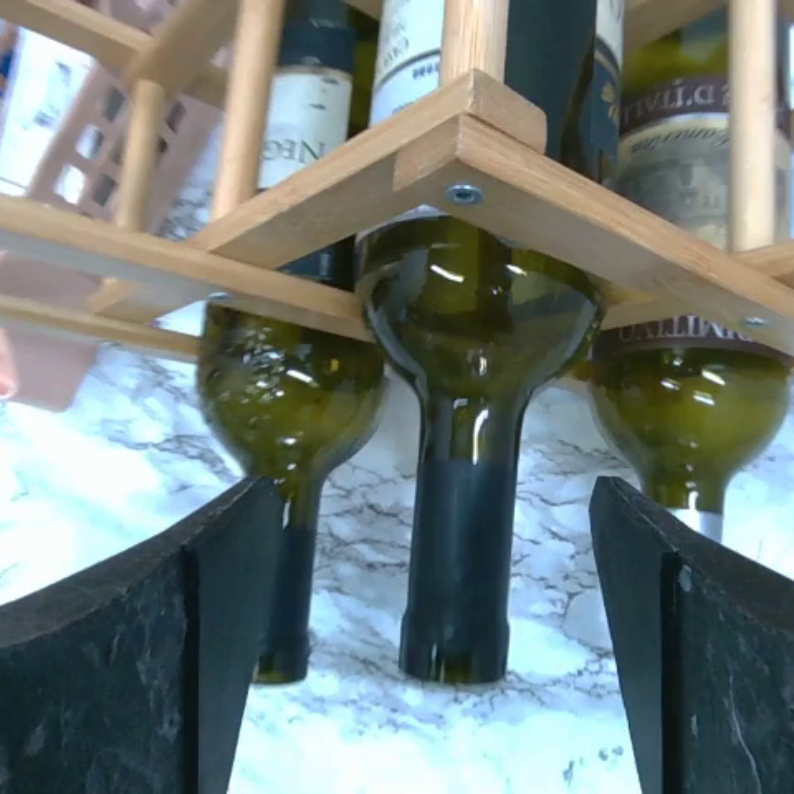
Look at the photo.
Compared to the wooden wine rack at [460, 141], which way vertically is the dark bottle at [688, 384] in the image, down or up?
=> down
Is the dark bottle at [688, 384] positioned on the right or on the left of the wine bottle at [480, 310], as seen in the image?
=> right
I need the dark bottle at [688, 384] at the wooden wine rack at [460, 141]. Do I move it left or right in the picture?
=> left
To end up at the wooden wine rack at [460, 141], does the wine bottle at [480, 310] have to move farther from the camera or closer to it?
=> closer
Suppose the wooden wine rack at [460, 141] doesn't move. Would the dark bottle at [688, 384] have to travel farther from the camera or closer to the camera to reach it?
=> closer
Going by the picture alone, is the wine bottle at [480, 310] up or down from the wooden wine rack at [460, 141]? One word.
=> down
